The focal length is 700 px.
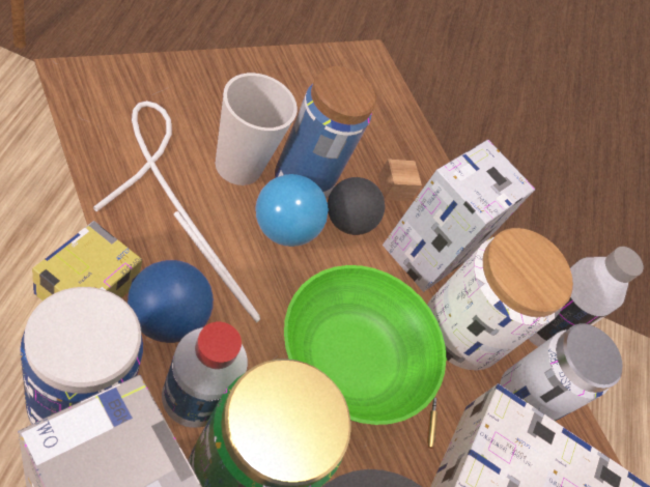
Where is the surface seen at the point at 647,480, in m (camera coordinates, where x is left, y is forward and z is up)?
(-0.311, 0.659, -0.229)

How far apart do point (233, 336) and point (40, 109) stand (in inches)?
13.02

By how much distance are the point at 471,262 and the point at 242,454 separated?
28.1 cm

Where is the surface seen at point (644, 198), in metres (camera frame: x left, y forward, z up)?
(-1.075, 2.330, 0.152)

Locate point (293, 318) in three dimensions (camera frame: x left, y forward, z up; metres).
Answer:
(0.027, 0.605, -0.065)

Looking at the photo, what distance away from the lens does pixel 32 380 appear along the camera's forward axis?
432 millimetres

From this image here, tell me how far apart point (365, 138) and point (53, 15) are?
4.849 feet

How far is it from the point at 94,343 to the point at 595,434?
483 mm

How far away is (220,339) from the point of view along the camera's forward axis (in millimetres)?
481

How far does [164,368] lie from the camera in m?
0.571

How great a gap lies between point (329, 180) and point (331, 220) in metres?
0.038

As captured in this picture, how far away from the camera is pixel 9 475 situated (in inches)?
19.56

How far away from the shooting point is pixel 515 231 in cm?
59.7

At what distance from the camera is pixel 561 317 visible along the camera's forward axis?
2.162 ft

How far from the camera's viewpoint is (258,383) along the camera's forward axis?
433mm

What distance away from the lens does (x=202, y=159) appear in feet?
2.279

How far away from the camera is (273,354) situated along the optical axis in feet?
1.991
